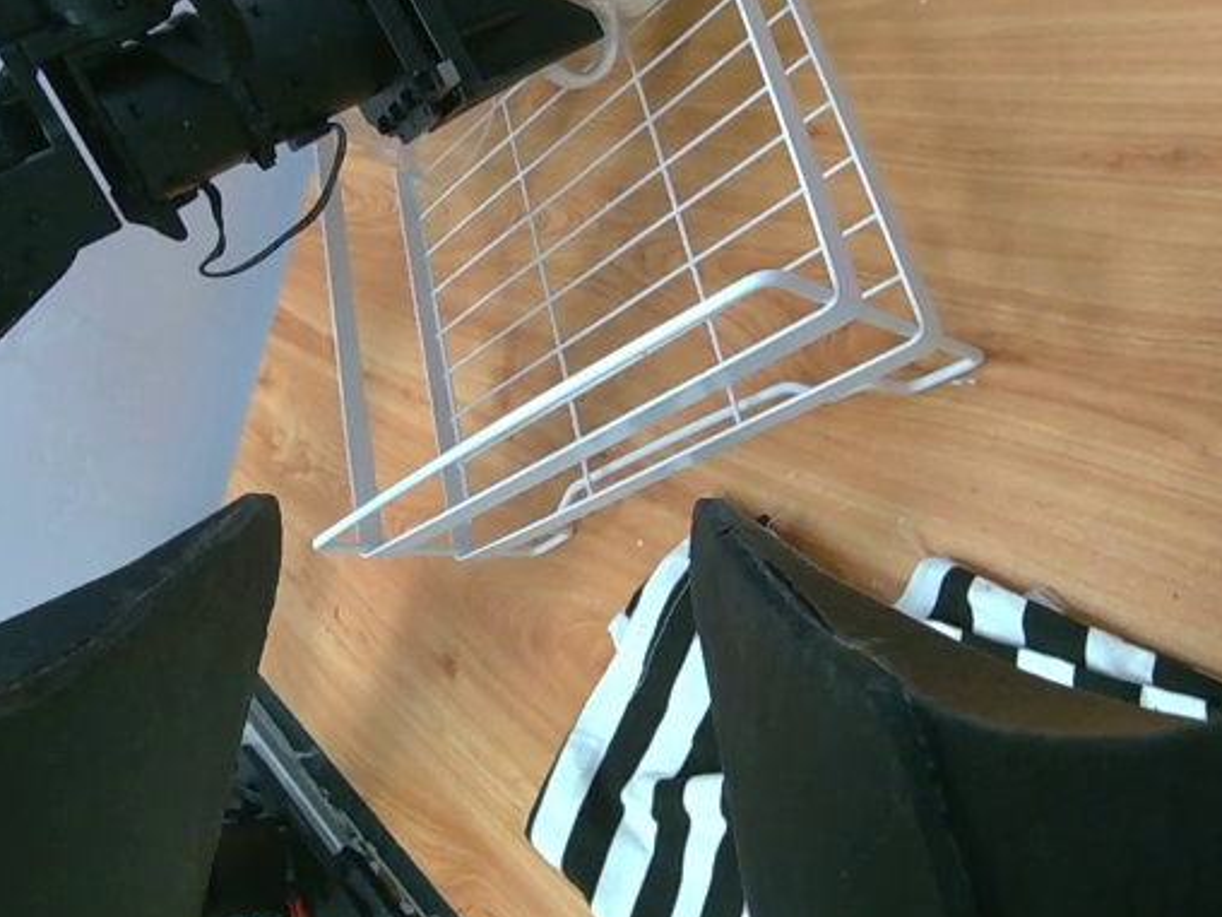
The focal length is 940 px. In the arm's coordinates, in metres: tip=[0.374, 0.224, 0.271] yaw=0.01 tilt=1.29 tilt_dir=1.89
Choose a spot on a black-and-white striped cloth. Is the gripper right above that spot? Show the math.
Black-and-white striped cloth: at (629, 819)
Spot straight below the gripper: (1048, 600)
Error right in the picture ≈ -0.187 m
Error up in the picture ≈ -0.086 m
Picture right, in the arm's axes = (cos(yaw), sin(yaw)) = (cos(0.01), sin(0.01)) = (1.000, 0.010)
Picture up, in the arm's axes = (-sin(yaw), cos(yaw)) = (-0.010, 1.000)
Move = error right × picture right + error up × picture up = -0.187 × (1.000, 0.010) + (-0.086) × (-0.010, 1.000) = (-0.186, -0.088) m
Target = tip + move = (0.374, 0.224) + (-0.186, -0.088) = (0.188, 0.136) m
Length of the move = √((-0.186)² + (-0.088)²) = 0.206 m
Lined up (within 0.02 m)? 0.206 ≥ 0.02, so no
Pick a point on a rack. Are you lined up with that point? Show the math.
Rack: at (660, 265)
Spot straight below the gripper: (1048, 600)
Error right in the picture ≈ -0.158 m
Error up in the picture ≈ 0.176 m
Picture right, in the arm's axes = (cos(yaw), sin(yaw)) = (cos(0.01), sin(0.01)) = (1.000, 0.010)
Picture up, in the arm's axes = (-sin(yaw), cos(yaw)) = (-0.010, 1.000)
Move = error right × picture right + error up × picture up = -0.158 × (1.000, 0.010) + 0.176 × (-0.010, 1.000) = (-0.160, 0.174) m
Target = tip + move = (0.374, 0.224) + (-0.160, 0.174) = (0.214, 0.398) m
Length of the move = √((-0.160)² + 0.174²) = 0.236 m
Lined up (within 0.02 m)? 0.236 ≥ 0.02, so no
